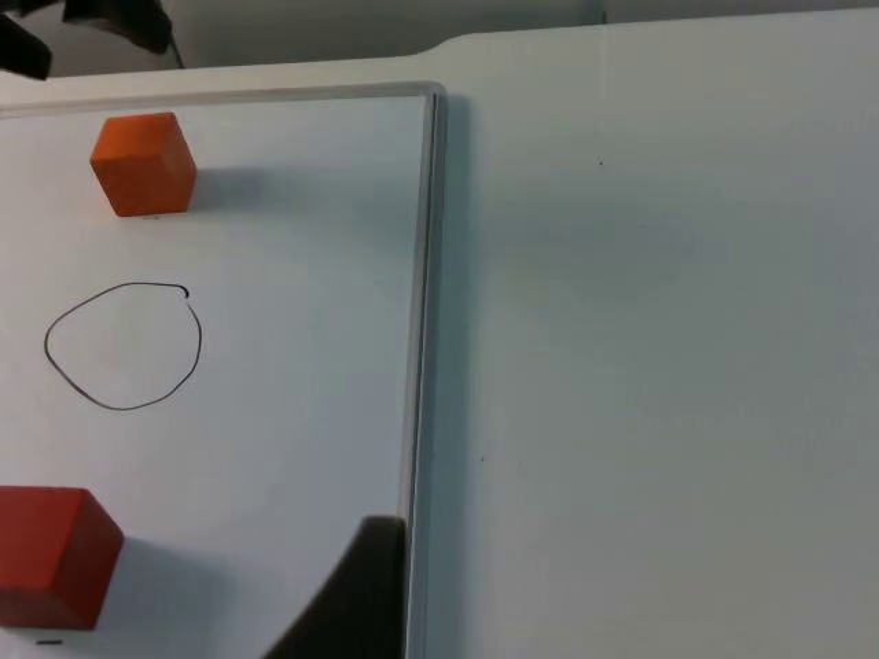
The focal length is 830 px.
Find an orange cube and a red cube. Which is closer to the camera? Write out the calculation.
Orange cube: at (142, 158), depth ≈ 55.2 cm
Red cube: at (59, 538), depth ≈ 36.6 cm
Comparison: 36.6 < 55.2
Answer: red cube
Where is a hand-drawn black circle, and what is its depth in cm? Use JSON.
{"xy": [127, 284], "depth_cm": 54.5}
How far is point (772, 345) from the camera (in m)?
0.47
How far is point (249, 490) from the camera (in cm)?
43.9
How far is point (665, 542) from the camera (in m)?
0.40
